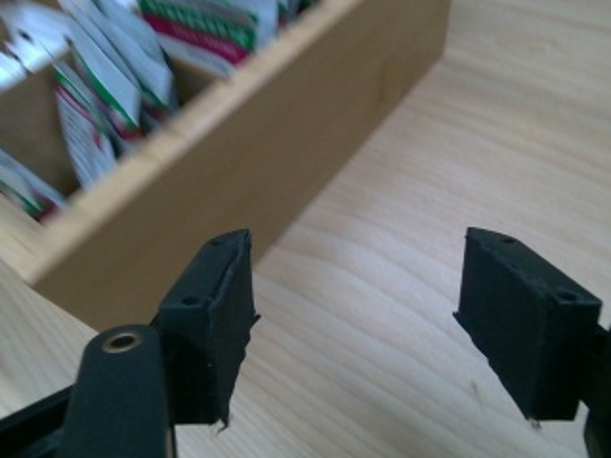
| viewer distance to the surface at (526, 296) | 7.1 centimetres |
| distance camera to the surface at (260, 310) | 16.9 centimetres |
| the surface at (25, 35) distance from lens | 18.7 centimetres |
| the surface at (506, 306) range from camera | 7.7 centimetres |
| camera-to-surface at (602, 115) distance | 20.3 centimetres |
